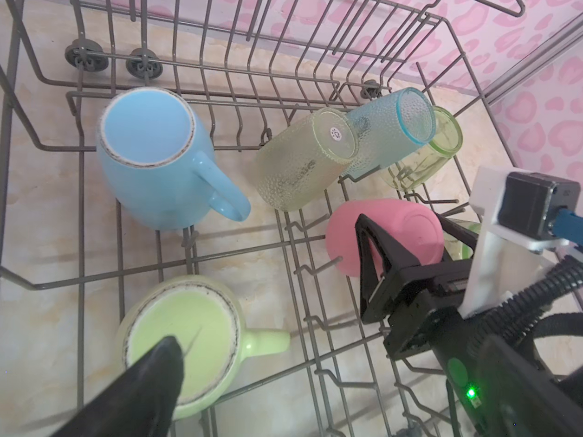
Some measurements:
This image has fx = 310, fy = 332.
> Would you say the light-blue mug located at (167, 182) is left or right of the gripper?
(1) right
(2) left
(2)
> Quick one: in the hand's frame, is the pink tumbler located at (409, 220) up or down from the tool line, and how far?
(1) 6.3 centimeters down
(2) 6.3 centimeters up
(1)
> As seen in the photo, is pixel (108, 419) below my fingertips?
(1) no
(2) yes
(2)
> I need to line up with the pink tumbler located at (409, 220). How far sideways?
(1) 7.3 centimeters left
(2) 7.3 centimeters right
(2)
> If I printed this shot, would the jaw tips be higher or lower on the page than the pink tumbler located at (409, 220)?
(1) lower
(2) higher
(1)
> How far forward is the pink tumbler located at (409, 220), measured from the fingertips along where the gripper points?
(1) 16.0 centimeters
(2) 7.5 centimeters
(1)
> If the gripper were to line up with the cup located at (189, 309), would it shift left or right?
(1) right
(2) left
(2)
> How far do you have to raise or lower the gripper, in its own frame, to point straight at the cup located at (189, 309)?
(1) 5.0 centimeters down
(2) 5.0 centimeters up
(1)
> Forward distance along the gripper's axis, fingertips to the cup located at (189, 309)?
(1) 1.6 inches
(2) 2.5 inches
(2)
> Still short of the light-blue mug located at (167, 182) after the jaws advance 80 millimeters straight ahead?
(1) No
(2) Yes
(2)
